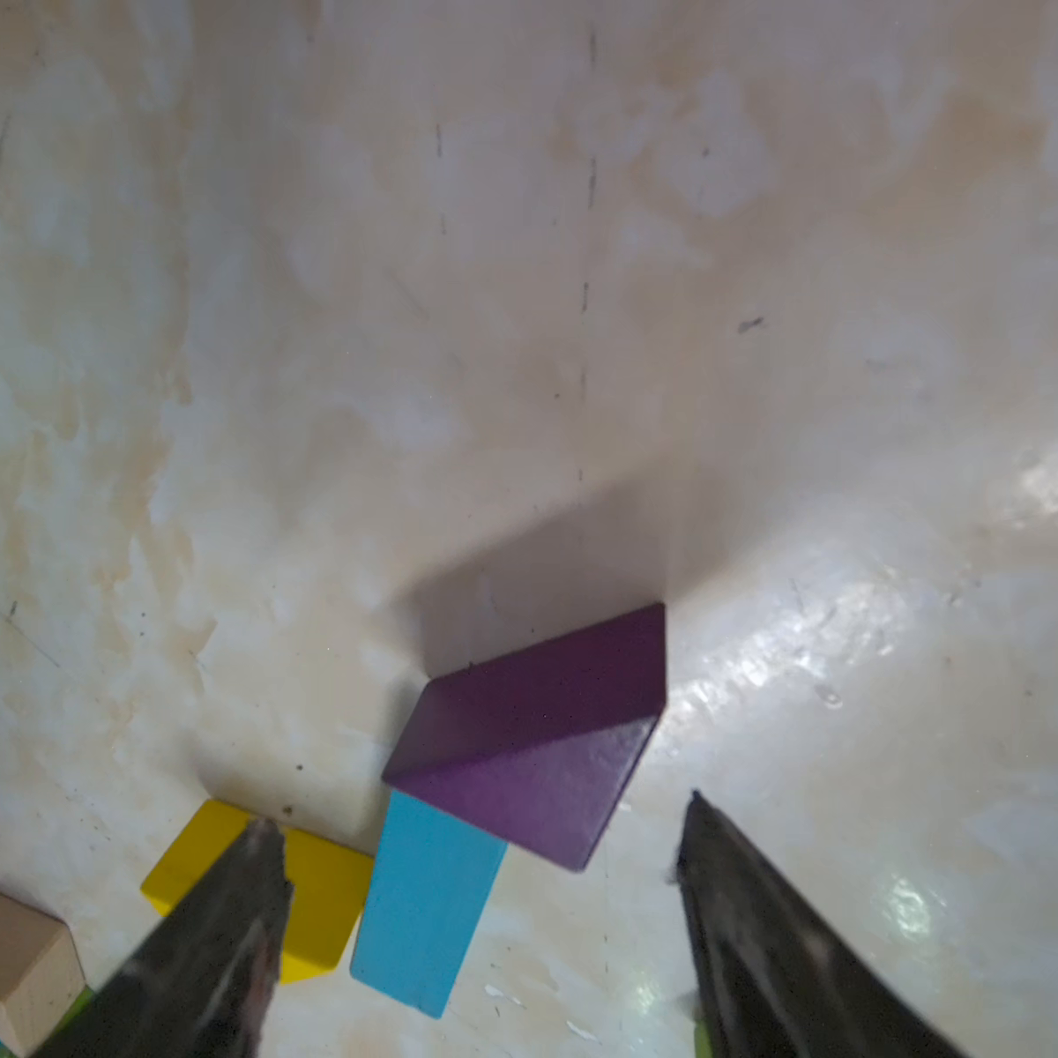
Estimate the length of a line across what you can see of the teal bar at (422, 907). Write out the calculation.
Real size ≈ 2.9 cm
Endpoints: (369, 886), (475, 928)
Apparent size = sqrt((475 - 369)^2 + (928 - 886)^2) = 114 px
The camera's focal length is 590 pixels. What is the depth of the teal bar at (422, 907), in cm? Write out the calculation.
Depth = focal length * real size / apparent size = 590 * 2.9 / 114 = 15.0 cm
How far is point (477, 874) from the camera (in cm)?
14.3
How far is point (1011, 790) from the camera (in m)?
0.115
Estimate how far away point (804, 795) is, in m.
0.128
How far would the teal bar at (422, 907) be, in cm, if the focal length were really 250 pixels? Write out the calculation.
Depth = focal length * real size / apparent size = 250 * 2.9 / 114 = 6.4 cm
